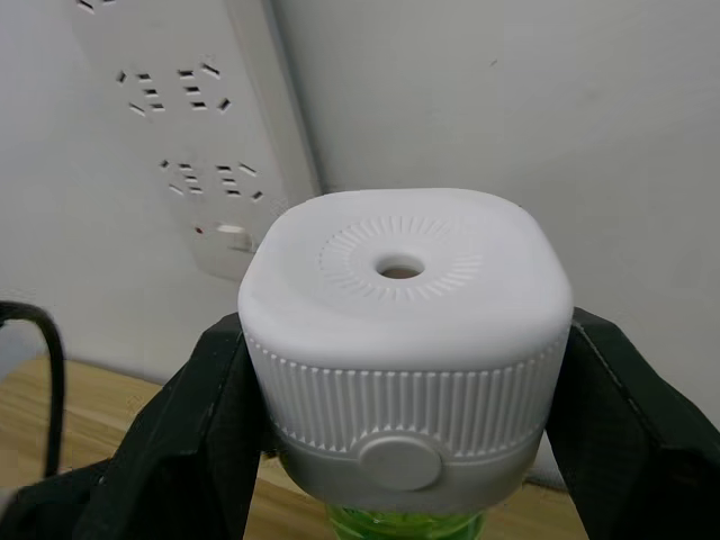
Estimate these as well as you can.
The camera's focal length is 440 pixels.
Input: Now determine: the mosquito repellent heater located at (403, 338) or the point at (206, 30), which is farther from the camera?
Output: The point at (206, 30) is the farther one.
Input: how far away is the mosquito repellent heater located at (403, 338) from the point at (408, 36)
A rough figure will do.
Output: Somewhere around 15 centimeters.
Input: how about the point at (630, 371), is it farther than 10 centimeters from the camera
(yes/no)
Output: no
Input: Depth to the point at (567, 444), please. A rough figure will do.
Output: Looks like 8 centimeters.
